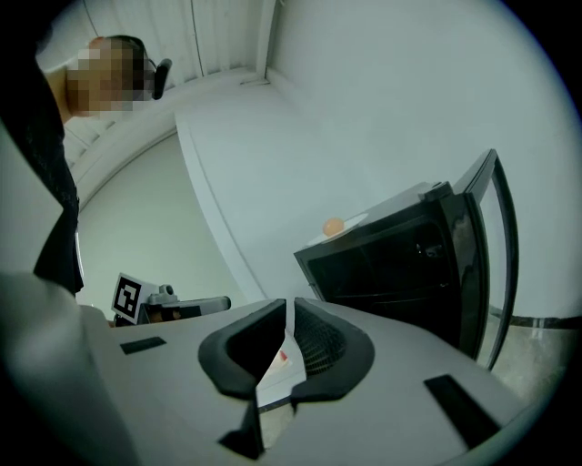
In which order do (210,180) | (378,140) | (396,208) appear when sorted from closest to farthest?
(396,208) < (378,140) < (210,180)

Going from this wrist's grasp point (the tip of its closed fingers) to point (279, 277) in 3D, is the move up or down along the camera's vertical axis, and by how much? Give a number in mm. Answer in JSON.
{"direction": "down", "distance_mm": 215}

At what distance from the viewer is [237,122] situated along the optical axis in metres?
0.896

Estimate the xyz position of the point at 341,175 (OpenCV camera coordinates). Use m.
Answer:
(0.376, -0.421, 0.955)

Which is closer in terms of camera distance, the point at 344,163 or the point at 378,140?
the point at 378,140

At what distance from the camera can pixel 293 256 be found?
0.810 meters

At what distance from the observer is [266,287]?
75.6 cm

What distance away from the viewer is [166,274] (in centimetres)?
78.1

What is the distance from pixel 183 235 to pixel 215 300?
0.953 metres

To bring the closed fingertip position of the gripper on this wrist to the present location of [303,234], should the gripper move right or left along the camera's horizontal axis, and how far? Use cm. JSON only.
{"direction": "right", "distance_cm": 8.1}

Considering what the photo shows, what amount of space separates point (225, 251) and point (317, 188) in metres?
0.706

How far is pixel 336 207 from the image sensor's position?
0.906 metres

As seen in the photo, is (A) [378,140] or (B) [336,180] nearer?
(A) [378,140]

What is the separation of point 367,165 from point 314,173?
0.377 m

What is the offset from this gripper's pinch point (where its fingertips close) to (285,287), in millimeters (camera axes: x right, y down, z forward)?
(-24, 275, 668)

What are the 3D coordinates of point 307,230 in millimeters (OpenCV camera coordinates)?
(103, -4, 849)

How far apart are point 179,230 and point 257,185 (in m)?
0.671

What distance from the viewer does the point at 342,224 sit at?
0.300 meters

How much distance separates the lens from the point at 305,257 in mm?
390

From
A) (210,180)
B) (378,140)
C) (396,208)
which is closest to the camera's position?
(396,208)

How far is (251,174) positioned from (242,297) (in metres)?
0.833

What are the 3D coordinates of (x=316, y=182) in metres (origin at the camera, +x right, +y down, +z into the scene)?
(0.178, -0.338, 0.911)

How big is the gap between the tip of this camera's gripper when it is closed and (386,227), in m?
0.215

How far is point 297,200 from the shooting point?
0.869m

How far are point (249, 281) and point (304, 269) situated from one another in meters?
0.455

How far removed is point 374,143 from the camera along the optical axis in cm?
69.3
